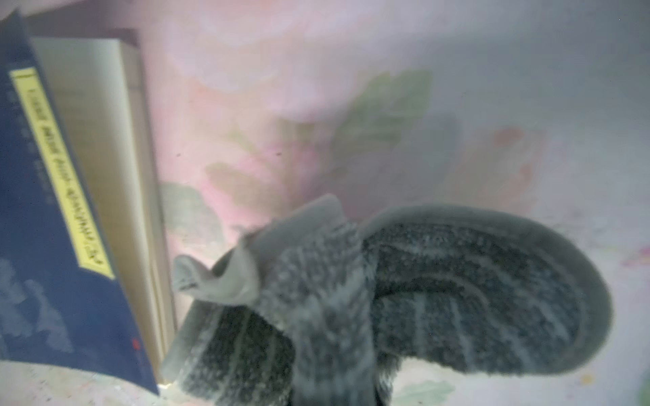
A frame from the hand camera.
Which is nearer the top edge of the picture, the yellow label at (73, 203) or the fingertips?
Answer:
the yellow label at (73, 203)
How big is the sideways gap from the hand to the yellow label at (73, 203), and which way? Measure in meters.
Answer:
left by 0.123 m
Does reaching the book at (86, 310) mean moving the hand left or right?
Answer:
left
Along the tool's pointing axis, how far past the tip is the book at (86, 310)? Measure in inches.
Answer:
1.2 in
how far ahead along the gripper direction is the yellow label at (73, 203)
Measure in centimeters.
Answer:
3.3 cm
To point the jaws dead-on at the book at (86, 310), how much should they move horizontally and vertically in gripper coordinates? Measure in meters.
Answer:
left by 0.142 m, then down by 0.021 m
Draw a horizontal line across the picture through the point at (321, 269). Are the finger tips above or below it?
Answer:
below
